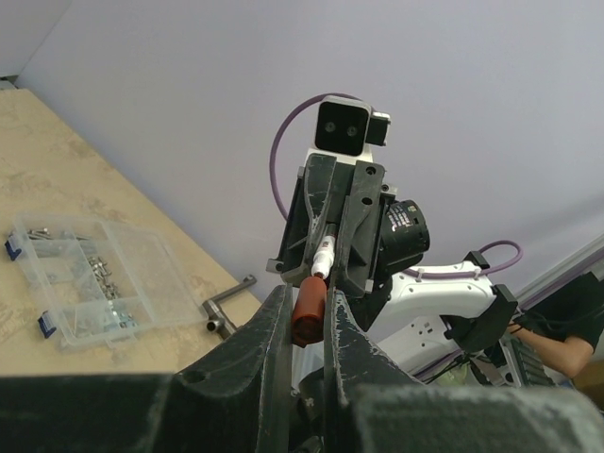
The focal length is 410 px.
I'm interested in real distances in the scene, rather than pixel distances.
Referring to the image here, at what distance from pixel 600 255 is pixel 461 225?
11.41 inches

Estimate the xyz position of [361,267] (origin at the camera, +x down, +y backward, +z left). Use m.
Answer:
(0.029, -0.283, -0.042)

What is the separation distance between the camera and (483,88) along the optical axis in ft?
2.35

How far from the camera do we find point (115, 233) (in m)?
0.71

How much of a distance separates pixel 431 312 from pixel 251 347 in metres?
0.44

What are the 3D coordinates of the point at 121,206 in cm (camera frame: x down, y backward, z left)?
(-3.8, -79.0, 34.0)

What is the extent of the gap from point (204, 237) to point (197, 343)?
271 mm

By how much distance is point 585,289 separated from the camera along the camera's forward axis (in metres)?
0.84

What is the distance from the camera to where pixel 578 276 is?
0.83 meters

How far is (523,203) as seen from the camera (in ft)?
2.56

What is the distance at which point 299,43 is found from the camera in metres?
0.74

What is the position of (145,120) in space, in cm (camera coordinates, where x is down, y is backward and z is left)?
(-21.1, -83.1, 31.0)

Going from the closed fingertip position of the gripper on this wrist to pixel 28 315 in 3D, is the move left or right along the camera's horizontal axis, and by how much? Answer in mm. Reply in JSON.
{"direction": "left", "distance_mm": 337}

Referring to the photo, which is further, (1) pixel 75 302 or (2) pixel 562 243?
(2) pixel 562 243

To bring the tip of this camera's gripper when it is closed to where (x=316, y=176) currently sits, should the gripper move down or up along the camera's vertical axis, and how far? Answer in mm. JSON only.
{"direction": "up", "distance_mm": 62}

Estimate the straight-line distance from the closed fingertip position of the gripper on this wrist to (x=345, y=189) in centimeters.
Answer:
16.4

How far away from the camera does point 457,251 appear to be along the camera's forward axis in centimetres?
83.1

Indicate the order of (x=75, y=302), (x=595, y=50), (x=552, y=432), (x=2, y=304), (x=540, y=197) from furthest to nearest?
(x=540, y=197)
(x=595, y=50)
(x=75, y=302)
(x=2, y=304)
(x=552, y=432)

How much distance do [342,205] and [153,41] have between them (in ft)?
2.20

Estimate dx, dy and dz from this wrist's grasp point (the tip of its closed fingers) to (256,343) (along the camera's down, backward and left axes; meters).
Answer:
(0.001, 0.056, 0.013)

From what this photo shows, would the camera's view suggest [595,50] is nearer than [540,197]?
Yes

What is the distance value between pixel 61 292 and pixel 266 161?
16.75 inches

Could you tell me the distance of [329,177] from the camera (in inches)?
11.69

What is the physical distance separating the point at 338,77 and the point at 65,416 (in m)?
0.78

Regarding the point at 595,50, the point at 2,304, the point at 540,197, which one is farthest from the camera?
the point at 540,197

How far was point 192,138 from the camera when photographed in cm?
83.3

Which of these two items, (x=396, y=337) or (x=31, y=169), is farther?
(x=31, y=169)
